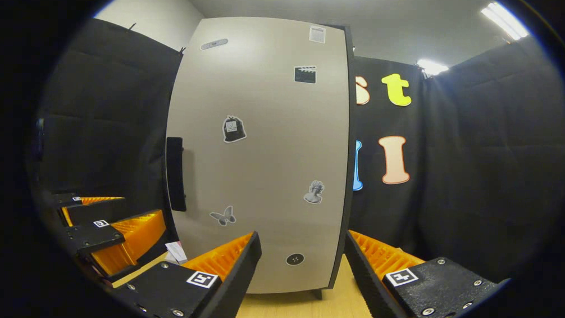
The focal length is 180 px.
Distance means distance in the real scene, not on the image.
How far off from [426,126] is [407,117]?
0.514 feet

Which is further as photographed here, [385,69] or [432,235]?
[385,69]

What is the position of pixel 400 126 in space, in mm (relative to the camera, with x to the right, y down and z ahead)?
(713, -221, 910)

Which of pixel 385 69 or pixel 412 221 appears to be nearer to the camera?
pixel 412 221

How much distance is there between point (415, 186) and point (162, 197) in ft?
4.71

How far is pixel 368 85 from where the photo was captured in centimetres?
101.6

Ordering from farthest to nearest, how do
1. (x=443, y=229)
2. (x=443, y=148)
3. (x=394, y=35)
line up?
1. (x=394, y=35)
2. (x=443, y=148)
3. (x=443, y=229)

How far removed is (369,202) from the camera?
85.8cm

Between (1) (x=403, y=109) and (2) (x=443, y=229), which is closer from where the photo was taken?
(2) (x=443, y=229)

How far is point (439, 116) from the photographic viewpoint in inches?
30.85

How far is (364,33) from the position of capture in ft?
3.34

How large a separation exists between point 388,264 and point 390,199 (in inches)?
37.16

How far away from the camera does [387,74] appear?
1.02 m

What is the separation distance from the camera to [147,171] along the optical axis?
2.574 feet

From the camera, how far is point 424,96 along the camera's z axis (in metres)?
0.92

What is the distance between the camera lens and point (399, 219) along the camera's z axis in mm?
815

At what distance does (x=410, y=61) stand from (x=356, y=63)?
564mm

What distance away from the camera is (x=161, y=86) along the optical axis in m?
0.89

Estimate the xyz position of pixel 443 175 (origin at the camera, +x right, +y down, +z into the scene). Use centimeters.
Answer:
(88.9, 11.3, 70.7)

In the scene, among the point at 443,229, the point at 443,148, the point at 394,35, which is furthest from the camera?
the point at 394,35

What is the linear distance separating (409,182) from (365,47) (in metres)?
1.25

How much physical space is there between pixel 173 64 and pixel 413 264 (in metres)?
1.50

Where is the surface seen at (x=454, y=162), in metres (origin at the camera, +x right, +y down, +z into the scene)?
(0.925, 0.030, 0.645)
